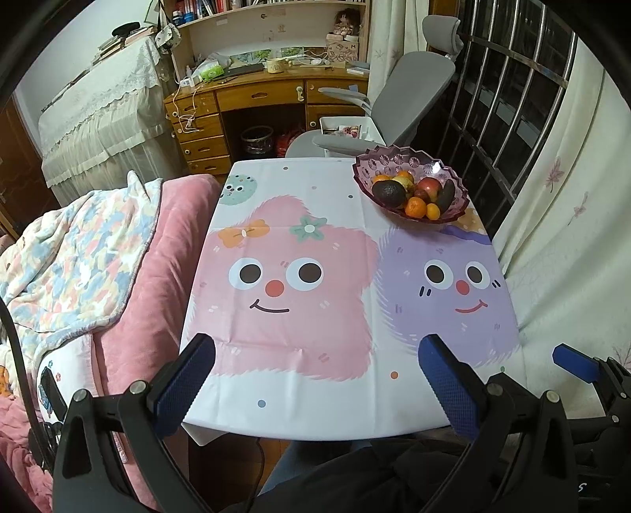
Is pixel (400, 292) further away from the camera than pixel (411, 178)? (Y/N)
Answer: N
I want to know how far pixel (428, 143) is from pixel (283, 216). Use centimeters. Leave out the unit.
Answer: 88.7
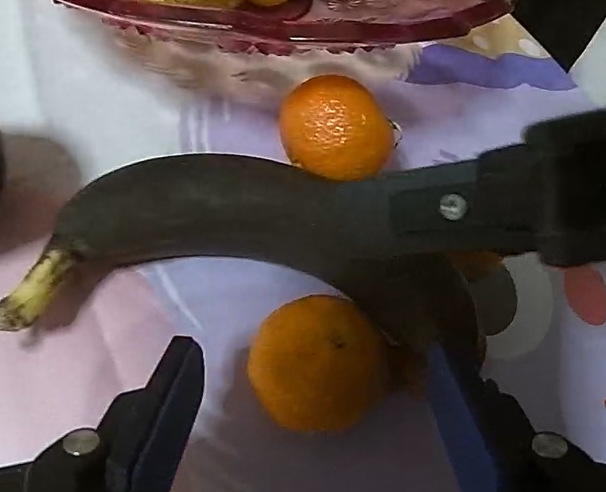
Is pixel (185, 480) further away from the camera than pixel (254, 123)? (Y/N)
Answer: N
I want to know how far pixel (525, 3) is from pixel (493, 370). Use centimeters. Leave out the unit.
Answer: 41.4
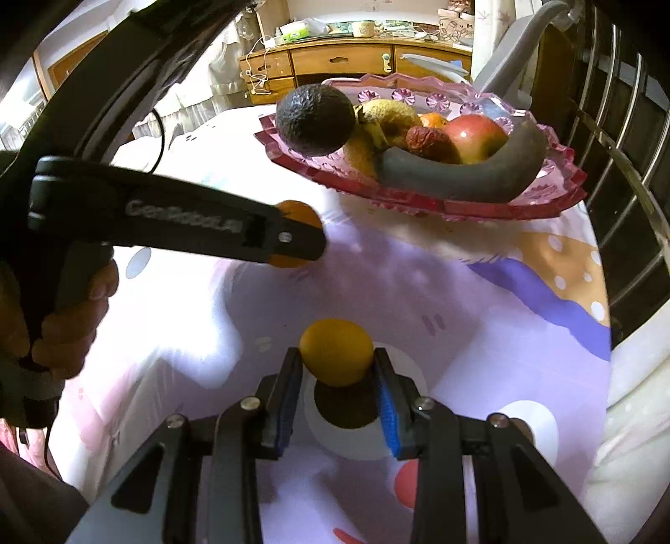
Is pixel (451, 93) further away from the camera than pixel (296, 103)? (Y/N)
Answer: Y
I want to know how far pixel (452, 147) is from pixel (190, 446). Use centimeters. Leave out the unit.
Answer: 21.3
